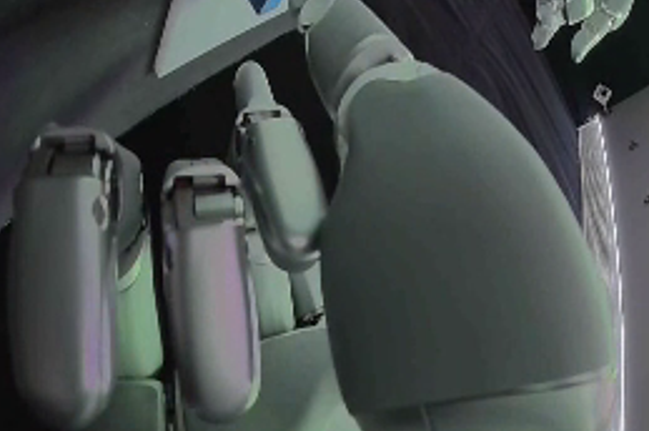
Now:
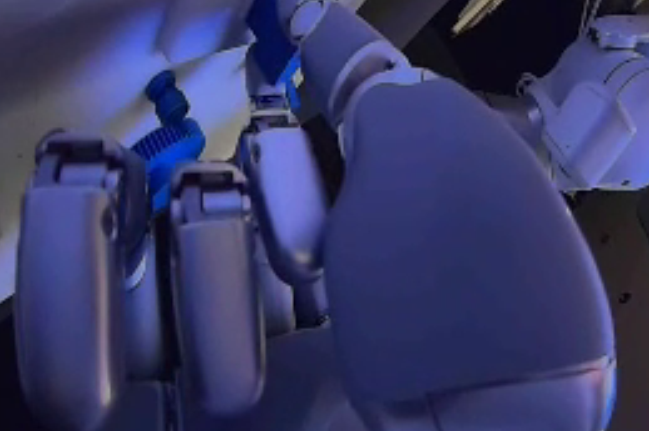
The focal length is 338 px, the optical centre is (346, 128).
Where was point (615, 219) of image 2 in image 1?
[643, 128]
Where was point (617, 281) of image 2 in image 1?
[642, 183]
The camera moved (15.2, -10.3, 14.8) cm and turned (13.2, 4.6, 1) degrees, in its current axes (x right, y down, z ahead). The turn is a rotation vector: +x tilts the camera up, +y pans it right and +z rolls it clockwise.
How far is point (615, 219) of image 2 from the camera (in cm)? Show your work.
In image 1: (643, 128)
Lens distortion: too large to triangulate
Depth by eye ≈ 209.7 cm
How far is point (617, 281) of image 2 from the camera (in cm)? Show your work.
In image 1: (642, 183)
Lens distortion: too large to triangulate
Depth by eye ≈ 166.3 cm
